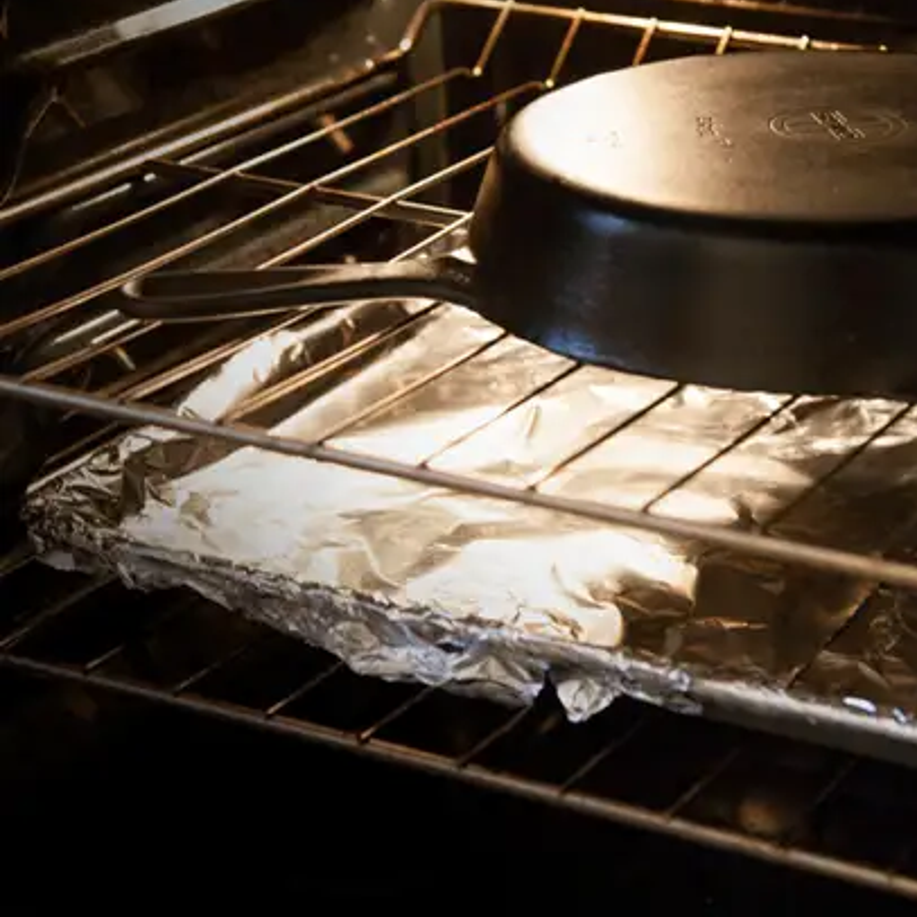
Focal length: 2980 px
[INFO] spatial distance the upside-down skillet at [802, 233] to the spot at [807, 229] (mm): 2
[INFO] range the skillet handle at [292, 290] to the spot at [841, 105] (mm): 228
[INFO] estimated depth of the skillet handle (mm): 1080
[INFO] closer to viewer the spot at [909, 211] vs the spot at [371, 534]: spot at [909, 211]
[INFO] camera depth of the upside-down skillet at [802, 233] (mm): 1029
